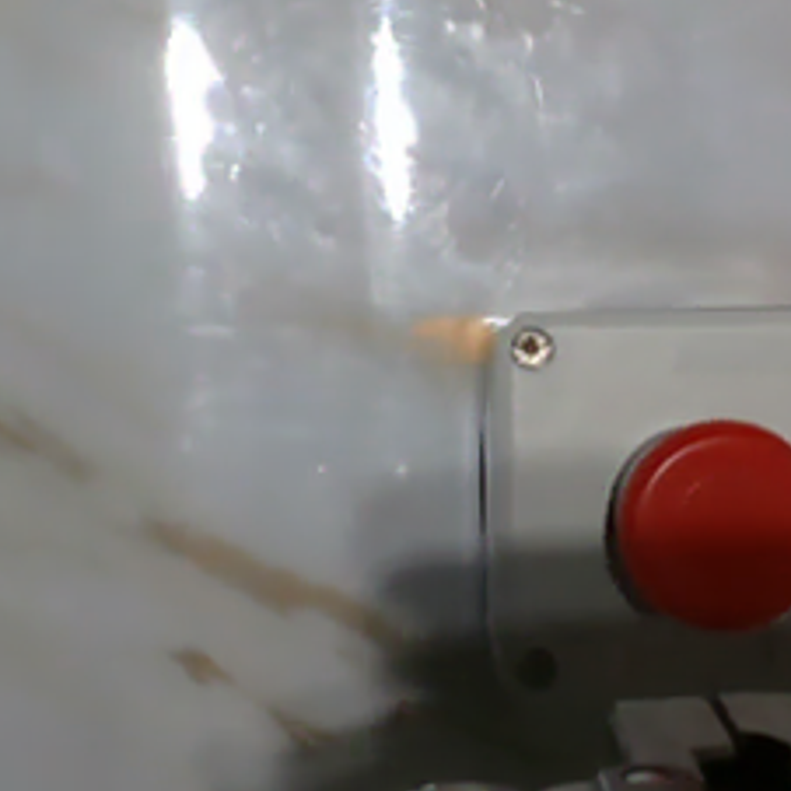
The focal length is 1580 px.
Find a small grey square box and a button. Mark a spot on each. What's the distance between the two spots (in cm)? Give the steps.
Small grey square box: at (603, 376), depth: about 28.8 cm
Button: at (719, 519), depth: about 26.3 cm
Gap across the image: about 2.9 cm
Depth gap = 28.8 - 26.3 = 2.5 cm
Straight-line distance = sqrt(gap across the image^2 + depth gap^2) = sqrt(2.9^2 + 2.5^2) = 3.8 cm
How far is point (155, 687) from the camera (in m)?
0.355
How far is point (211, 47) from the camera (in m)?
0.351
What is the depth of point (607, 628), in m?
0.288
